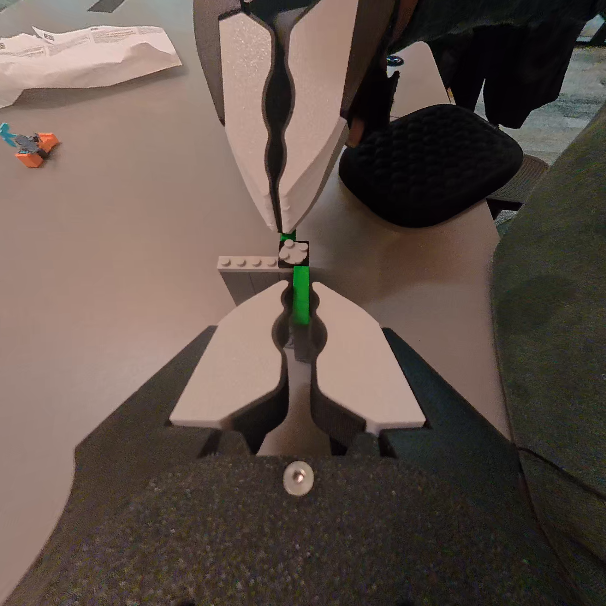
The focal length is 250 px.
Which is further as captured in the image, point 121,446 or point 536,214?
point 536,214

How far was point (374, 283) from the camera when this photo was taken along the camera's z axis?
0.206 meters

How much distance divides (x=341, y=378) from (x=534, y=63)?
109.5 centimetres

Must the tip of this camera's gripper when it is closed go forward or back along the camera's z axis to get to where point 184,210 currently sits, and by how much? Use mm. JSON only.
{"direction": "forward", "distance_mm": 96}

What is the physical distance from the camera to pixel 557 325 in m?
0.136

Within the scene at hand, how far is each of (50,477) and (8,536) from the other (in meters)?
0.028

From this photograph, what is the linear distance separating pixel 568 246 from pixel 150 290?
278 millimetres

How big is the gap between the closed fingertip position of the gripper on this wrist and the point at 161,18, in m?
0.641

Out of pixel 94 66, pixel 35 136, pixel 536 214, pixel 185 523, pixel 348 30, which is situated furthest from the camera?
pixel 94 66

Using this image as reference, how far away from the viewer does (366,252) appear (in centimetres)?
22.1

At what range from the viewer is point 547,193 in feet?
0.561

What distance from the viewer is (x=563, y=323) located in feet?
0.440

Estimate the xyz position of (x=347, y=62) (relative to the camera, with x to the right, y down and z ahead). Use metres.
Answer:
(0.018, -0.096, 0.102)

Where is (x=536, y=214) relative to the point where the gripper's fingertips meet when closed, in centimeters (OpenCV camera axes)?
(16.0, -5.1, 2.9)

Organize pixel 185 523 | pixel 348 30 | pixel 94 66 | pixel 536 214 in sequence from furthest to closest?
pixel 94 66 > pixel 536 214 > pixel 348 30 > pixel 185 523

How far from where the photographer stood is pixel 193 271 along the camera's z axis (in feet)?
0.687

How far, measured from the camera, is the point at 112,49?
0.352 m

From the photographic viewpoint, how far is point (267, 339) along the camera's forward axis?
88 millimetres

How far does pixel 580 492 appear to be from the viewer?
0.369ft

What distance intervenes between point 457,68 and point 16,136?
102.0 cm

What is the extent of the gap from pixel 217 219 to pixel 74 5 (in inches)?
26.03

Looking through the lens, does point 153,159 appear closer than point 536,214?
No

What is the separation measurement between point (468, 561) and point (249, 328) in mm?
76

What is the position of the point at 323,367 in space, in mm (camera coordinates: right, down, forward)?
(6, 20, 78)

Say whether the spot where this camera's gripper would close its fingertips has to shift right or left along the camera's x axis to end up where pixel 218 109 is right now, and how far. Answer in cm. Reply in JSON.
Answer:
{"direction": "left", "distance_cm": 3.9}

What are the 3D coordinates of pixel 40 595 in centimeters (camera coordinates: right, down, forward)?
(-4.0, 4.4, 3.8)

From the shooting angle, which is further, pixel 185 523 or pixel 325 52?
pixel 325 52
